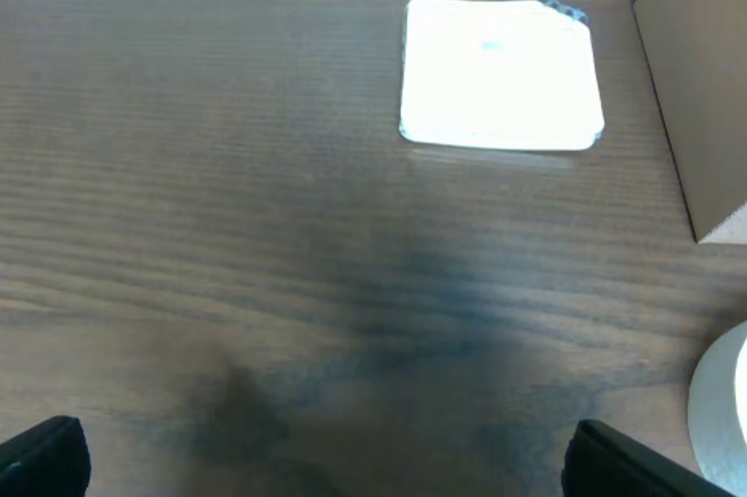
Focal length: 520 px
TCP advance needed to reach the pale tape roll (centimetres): 3
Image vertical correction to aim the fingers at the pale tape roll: down
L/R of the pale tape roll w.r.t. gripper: right
